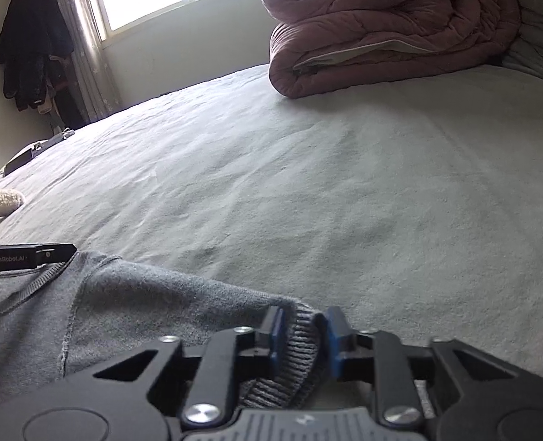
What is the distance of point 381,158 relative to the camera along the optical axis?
0.29 metres

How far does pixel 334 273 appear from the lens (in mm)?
192

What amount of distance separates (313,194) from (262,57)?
7.040 ft

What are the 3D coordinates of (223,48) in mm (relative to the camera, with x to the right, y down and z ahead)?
(-350, -1180, 2121)

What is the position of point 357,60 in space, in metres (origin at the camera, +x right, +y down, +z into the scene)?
(0.150, -0.291, 0.554)

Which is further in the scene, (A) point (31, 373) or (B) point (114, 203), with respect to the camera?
(B) point (114, 203)

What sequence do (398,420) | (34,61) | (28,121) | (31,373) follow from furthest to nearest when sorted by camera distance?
(28,121)
(34,61)
(31,373)
(398,420)

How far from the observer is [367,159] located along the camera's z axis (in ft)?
0.98

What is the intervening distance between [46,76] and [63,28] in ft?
1.22

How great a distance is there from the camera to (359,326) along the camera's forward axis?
15.5 centimetres

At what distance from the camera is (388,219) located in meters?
0.22

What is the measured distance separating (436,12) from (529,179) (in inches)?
18.55

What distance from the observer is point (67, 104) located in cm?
222.8

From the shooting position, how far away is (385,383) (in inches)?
2.57

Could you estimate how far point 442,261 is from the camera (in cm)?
17.2

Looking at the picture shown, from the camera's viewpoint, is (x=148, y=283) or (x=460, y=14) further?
(x=460, y=14)

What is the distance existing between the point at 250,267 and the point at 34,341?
6.60 inches

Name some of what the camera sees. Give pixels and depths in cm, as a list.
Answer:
- rolled pink duvet [392,8]: 52.2 cm
- bed [392,186]: 25.0 cm
